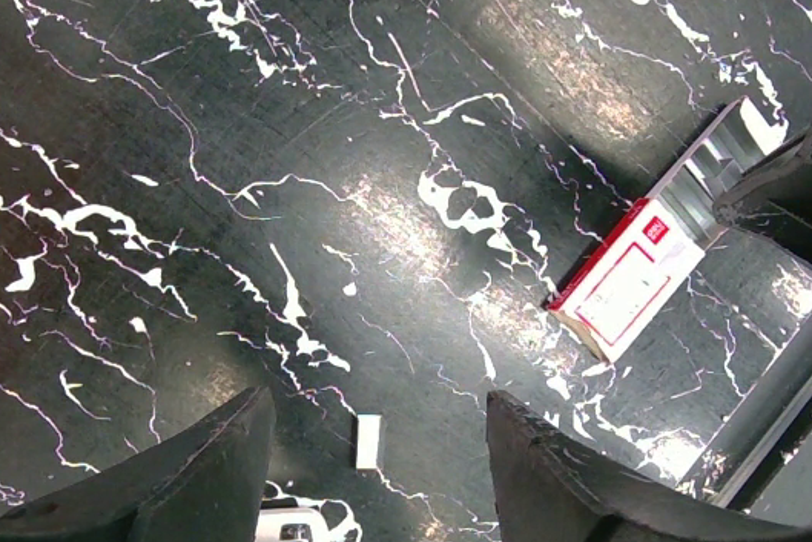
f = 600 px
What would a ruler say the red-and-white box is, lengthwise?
2.7 inches
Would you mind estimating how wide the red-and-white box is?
1.6 inches
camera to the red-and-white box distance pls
10.7 inches
